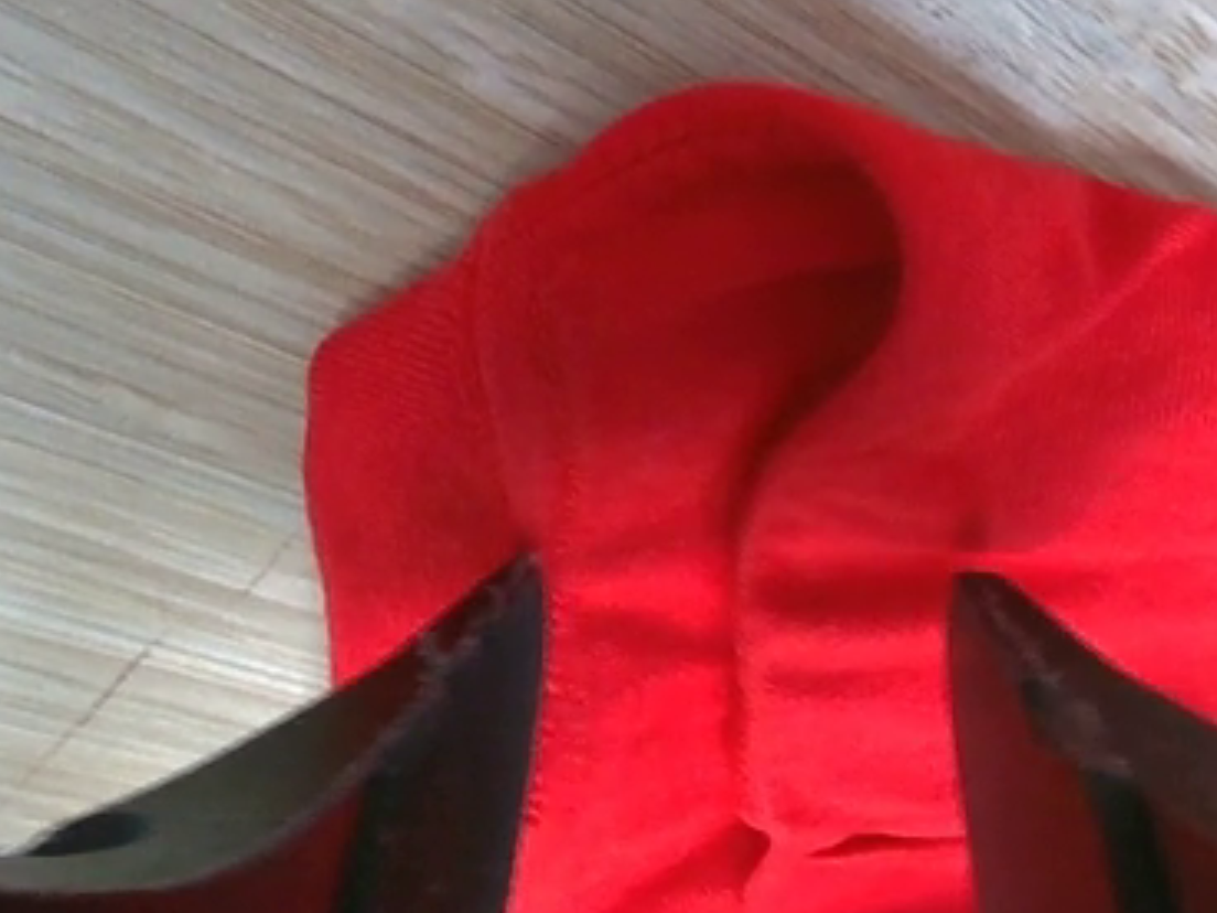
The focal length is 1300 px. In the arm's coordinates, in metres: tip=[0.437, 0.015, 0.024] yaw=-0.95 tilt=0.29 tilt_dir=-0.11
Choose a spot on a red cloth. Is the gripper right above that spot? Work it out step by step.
Red cloth: at (798, 355)
Going straight down, the gripper lands at: (753, 583)
Gap right in the image ≈ 0.005 m
Gap up in the image ≈ 0.030 m
Image right, in the arm's axes = (cos(yaw), sin(yaw)) = (cos(-0.95), sin(-0.95)) = (0.582, -0.813)
Image up, in the arm's axes = (-sin(yaw), cos(yaw)) = (0.813, 0.582)
Move = gap right × image right + gap up × image up = 0.005 × (0.582, -0.813) + 0.030 × (0.813, 0.582) = (0.027, 0.013) m
Goal = tip + move = (0.437, 0.015) + (0.027, 0.013) = (0.464, 0.028) m
Distance to move = √(0.027² + 0.013²) = 0.030 m
Lined up (within 0.02 m)? 0.030 ≥ 0.02, so no
